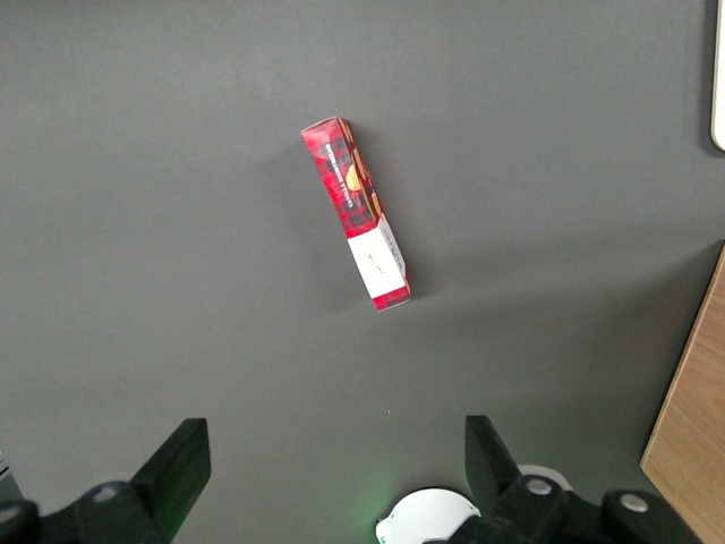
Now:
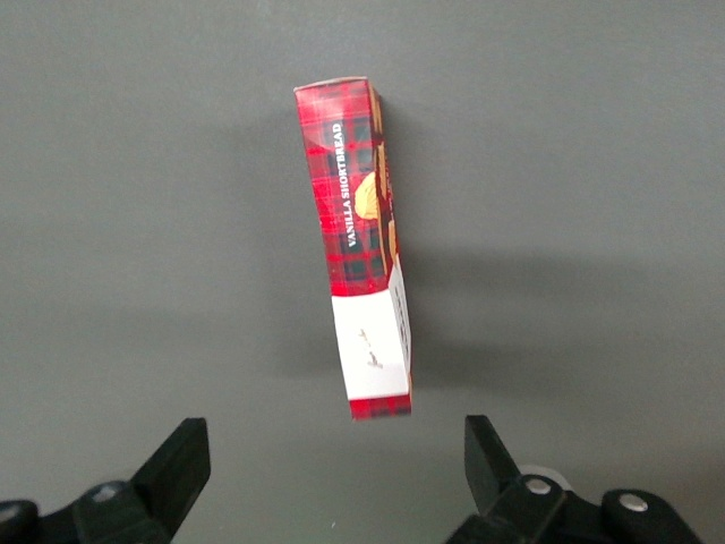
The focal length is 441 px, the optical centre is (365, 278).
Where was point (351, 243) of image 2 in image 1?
[350, 205]
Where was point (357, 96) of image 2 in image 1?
[334, 127]
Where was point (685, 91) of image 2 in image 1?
[527, 70]
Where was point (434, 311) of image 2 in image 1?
[415, 244]
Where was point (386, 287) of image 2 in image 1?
[376, 226]
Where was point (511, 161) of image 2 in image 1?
[436, 138]
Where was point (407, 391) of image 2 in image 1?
[404, 285]
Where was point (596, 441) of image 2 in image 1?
[545, 305]
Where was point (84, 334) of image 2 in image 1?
[198, 318]
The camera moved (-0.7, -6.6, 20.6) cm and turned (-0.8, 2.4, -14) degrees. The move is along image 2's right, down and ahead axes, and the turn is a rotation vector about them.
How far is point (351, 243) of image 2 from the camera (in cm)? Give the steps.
Same point in image 1: (350, 205)
Lens distortion: small
Corrected for the turn = (350, 205) rotated by (0.8, -2.4, 14) degrees = (351, 195)
Shift in y = 195 − 243 = -48 px
Pixels from centre = 195 − 278 = -83 px
Depth = (focal length × move down − pixels from centre × move ahead) ÷ shift = (441 × (-6.6) − (-83) × 20.6) ÷ (-48) = (-2910.6 − (-1709.8)) ÷ (-48) = -1200.8 ÷ (-48) = 25.0 cm
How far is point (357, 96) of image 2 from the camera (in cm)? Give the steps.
Same point in image 1: (334, 127)
Lens distortion: small
Corrected for the turn = (334, 127) rotated by (0.8, -2.4, 14) degrees = (354, 115)
Shift in y = 115 − 96 = 19 px
Pixels from centre = 115 − 278 = -163 px
Depth = (focal length × move down − pixels from centre × move ahead) ÷ shift = (441 × (-6.6) − (-163) × 20.6) ÷ 19 = (-2910.6 − (-3357.8)) ÷ 19 = 447.2 ÷ 19 = 23.5 cm
